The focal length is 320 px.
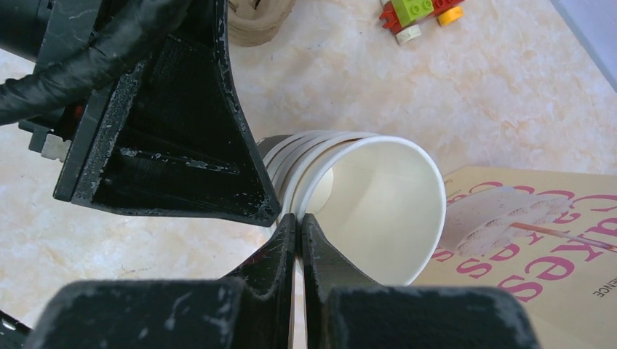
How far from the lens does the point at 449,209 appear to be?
1.037 ft

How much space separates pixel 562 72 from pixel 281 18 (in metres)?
0.427

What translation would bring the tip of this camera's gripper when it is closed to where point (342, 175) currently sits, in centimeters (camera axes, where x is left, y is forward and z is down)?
(-2.6, 6.2, -2.1)

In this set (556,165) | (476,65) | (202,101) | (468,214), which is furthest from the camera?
(556,165)

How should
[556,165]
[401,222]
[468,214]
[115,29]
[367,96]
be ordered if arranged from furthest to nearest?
[556,165] → [367,96] → [468,214] → [401,222] → [115,29]

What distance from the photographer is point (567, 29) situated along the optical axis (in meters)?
0.448

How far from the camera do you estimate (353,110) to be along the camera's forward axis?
371 mm

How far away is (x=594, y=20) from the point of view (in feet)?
1.461

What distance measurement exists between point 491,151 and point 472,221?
0.649ft

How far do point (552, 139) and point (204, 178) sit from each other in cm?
51.1

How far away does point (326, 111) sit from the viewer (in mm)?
363

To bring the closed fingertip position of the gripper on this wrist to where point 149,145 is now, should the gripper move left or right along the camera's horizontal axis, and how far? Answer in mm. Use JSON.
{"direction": "left", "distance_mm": 52}

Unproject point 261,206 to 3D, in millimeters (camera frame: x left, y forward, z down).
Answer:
(22, 146, 14)

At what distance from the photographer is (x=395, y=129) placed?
38.5 centimetres

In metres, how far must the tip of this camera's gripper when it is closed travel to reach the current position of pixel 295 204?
0.008

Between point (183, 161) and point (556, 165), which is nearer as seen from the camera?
point (183, 161)

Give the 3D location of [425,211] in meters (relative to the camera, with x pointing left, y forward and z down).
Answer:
(-0.066, 0.178, 0.020)

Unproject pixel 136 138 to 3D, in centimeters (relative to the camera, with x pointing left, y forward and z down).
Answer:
(5.9, 10.6, -1.3)

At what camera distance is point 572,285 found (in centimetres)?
16.4

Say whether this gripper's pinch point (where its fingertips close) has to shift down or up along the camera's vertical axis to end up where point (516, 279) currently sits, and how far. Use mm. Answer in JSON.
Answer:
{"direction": "down", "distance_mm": 40}

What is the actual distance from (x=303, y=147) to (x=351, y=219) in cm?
6.7

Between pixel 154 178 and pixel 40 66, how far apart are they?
4.7 cm

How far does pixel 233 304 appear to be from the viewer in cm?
3.3

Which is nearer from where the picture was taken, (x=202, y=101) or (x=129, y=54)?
(x=129, y=54)

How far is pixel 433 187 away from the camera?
0.558ft

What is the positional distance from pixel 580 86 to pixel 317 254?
0.560 meters

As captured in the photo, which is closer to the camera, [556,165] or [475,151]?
[475,151]
